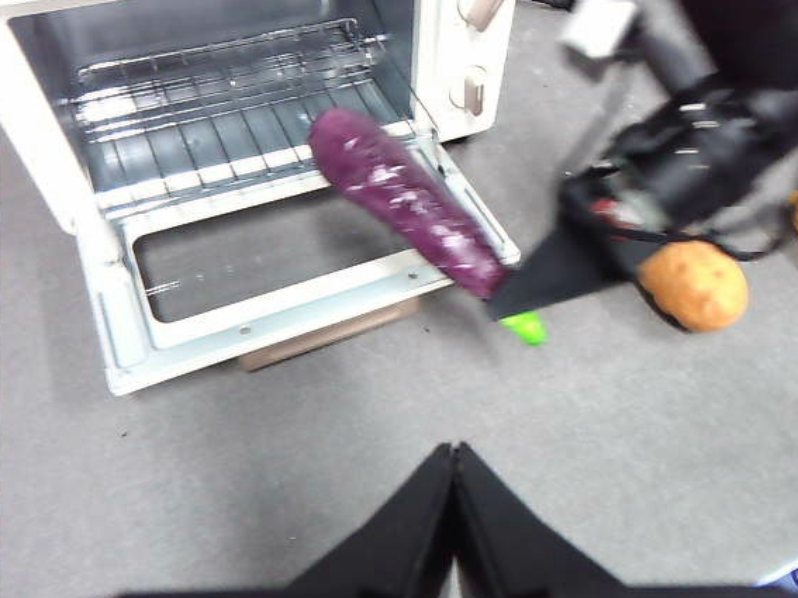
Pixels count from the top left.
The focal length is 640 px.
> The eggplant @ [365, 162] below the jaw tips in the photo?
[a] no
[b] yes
a
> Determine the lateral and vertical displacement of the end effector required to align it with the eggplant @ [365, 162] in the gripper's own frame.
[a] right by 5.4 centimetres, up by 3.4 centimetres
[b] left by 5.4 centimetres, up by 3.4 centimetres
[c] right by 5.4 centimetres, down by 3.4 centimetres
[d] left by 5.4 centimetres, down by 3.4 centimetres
b
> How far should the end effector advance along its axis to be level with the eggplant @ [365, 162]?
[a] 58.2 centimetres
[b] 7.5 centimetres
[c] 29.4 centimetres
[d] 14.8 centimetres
c
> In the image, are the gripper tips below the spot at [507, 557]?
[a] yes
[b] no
b
